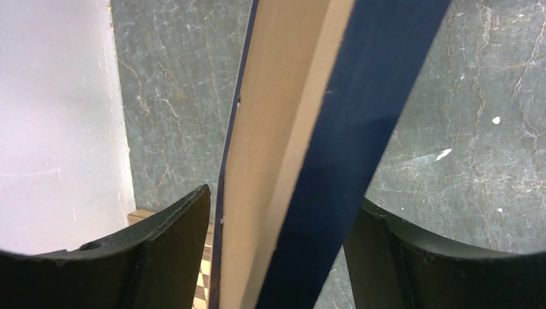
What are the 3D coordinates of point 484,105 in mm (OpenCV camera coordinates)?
(209, -51, 280)

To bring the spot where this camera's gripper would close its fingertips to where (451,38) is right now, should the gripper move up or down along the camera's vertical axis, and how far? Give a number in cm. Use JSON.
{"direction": "up", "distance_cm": 13.5}

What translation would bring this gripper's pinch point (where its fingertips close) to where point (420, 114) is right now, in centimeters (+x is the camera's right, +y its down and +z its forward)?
(16.0, -6.3, 15.7)

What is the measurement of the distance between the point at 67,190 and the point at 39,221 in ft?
0.190

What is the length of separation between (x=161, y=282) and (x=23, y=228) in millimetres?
491

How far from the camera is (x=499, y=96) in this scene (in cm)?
27.2

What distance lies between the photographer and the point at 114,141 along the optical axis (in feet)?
1.723

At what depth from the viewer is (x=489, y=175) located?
294mm

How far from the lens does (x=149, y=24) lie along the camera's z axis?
0.429 m

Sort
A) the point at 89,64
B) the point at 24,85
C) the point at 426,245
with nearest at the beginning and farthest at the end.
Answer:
1. the point at 426,245
2. the point at 24,85
3. the point at 89,64

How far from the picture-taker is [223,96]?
16.02 inches

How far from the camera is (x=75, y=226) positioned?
48.6 cm

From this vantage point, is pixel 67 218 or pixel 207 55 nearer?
pixel 207 55

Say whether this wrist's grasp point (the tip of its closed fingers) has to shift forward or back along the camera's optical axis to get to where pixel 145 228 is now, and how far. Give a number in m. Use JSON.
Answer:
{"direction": "back", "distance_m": 0.062}

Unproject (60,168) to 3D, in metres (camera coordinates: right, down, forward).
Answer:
(-0.354, 0.020, 0.450)

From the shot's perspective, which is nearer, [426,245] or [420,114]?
[426,245]

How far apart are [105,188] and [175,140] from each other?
185 millimetres

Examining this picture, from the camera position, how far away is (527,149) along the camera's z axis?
0.901 ft

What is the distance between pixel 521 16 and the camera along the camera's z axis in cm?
25.1

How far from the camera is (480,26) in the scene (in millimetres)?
265

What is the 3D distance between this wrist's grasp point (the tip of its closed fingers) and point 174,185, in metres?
0.397

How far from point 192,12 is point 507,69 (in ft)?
1.253

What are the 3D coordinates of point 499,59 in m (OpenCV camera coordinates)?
(0.213, -0.092, 0.265)

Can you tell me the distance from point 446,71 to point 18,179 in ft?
1.894

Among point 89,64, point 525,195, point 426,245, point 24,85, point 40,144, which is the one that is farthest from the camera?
point 89,64

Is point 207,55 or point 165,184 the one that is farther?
point 165,184

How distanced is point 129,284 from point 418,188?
13.06 inches
